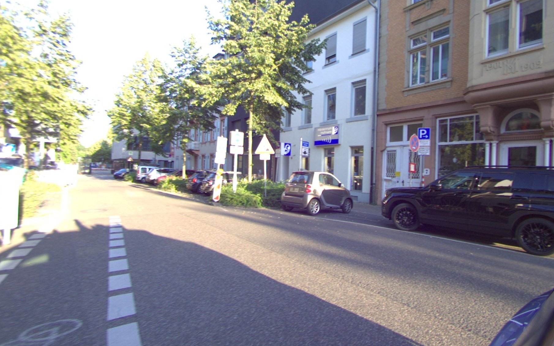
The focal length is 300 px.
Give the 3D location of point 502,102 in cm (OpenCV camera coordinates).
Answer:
(768, -229, 1036)

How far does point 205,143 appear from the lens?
112 ft

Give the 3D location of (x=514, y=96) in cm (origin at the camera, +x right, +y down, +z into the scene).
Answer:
(761, -235, 974)

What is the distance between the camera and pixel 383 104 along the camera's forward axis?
49.2 feet

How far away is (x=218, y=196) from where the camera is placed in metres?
13.2

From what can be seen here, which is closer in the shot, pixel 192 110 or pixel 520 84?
pixel 520 84

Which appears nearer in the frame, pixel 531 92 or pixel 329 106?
pixel 531 92

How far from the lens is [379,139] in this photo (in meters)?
15.2

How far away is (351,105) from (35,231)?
1464 centimetres

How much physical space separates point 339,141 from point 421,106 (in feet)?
15.9

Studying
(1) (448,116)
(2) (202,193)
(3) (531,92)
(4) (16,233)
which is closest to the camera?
(4) (16,233)

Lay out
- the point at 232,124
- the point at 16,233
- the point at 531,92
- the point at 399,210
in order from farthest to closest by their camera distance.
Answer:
the point at 232,124
the point at 531,92
the point at 399,210
the point at 16,233

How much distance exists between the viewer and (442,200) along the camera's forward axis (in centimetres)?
753

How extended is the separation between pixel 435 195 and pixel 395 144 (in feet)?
24.7

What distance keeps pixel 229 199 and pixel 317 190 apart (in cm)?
420

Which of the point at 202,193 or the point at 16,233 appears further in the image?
the point at 202,193

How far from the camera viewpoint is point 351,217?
1010 cm

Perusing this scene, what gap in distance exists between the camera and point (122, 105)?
105 ft

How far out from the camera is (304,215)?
33.6 feet

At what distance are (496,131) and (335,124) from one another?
807 centimetres

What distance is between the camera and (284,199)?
1157 cm

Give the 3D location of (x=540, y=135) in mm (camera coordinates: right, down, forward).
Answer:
(8580, -1168, 9926)

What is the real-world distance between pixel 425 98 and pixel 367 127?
324 cm
